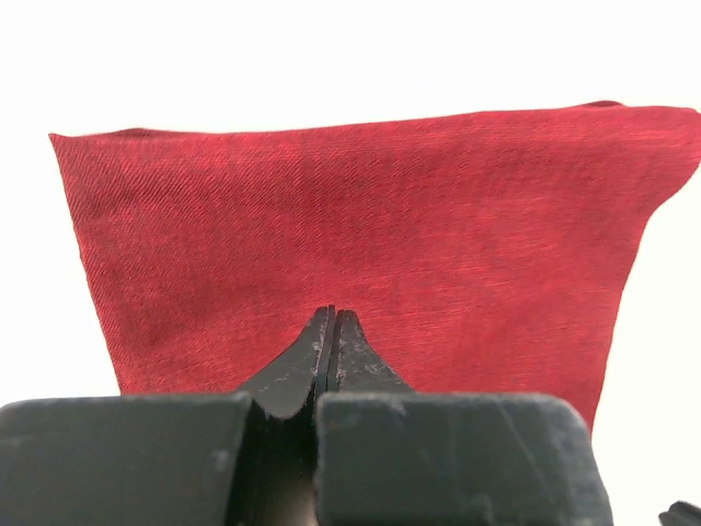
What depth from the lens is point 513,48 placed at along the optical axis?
0.558 ft

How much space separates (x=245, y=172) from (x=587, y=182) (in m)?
0.150

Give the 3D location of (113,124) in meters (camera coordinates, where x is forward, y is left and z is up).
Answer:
(0.144, 0.082, 0.049)

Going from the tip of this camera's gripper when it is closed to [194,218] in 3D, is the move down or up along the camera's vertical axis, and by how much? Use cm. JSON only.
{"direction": "up", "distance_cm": 3.5}

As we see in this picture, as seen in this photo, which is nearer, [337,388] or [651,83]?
[337,388]

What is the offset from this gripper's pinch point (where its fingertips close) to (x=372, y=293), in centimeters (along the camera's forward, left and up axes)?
(4.1, -1.4, 0.6)

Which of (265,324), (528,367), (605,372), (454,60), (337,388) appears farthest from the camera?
(605,372)

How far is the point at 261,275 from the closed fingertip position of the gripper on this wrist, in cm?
4.4

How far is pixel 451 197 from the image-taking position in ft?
0.589

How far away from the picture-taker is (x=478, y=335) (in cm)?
21.1

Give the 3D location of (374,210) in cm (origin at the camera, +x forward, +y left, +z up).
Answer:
(17.3, -0.8, 2.3)

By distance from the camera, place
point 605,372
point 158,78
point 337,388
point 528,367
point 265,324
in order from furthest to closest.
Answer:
point 605,372 > point 528,367 > point 265,324 > point 158,78 > point 337,388

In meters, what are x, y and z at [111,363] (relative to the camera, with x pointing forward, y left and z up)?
(0.175, 0.100, -0.039)

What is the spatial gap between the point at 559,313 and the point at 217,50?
200 millimetres

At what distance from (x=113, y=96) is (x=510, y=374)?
0.709 feet

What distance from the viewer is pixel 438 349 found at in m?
0.206

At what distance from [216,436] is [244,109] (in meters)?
0.142

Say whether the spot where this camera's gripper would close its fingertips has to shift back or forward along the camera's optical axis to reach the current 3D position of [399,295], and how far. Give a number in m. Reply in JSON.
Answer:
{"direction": "forward", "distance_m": 0.044}

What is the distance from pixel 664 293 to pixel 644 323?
0.068ft

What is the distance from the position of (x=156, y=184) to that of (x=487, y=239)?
0.452ft

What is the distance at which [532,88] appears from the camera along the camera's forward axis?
0.178 metres

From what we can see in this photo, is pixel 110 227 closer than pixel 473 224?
Yes

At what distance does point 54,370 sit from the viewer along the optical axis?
170 mm

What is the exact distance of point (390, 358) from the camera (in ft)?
0.658

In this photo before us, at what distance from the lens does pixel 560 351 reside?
0.767 feet

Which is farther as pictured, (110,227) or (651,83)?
(651,83)

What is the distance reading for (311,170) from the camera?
160 millimetres
